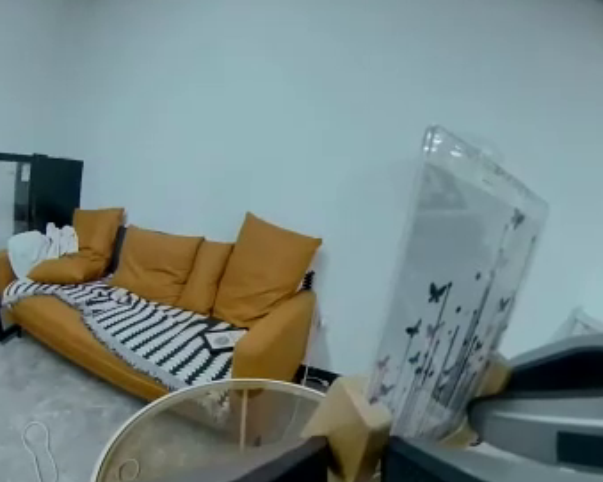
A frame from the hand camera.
1. In three-dimensional space, how far apart are the orange sofa near (x=180, y=296) and the point at (x=112, y=207)? Give it in m. Tell me briefly.
Around 0.87 m, point to point.
2. In three-dimensional space, how far apart are the point at (x=173, y=424) and the point at (x=265, y=198)? Give it in m. Tell me briefly.
Around 0.98 m, point to point.
3. In three-dimensional space, how far apart are the point at (x=575, y=235) and the point at (x=253, y=221)? Give it in m. Tell me briefly.
Around 1.51 m, point to point.
4. In three-dimensional space, how far apart are the point at (x=303, y=136) and the point at (x=246, y=251)? Give it in m. Tell me briefly.
Around 0.57 m, point to point.
